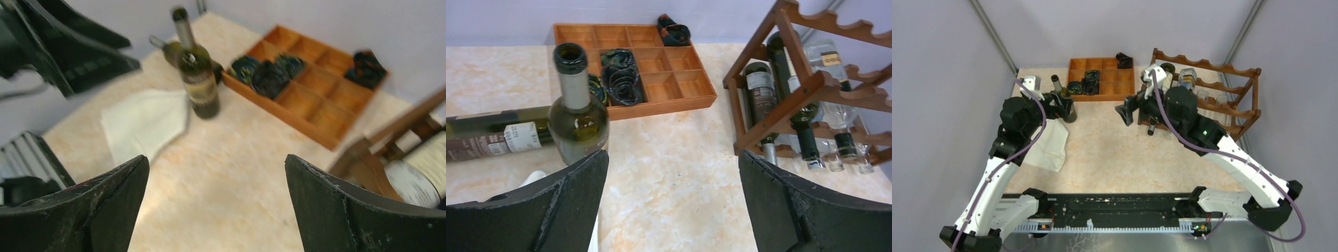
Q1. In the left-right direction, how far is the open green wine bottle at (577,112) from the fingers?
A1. left: 10.7cm

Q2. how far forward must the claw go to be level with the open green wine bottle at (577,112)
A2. 9.4cm

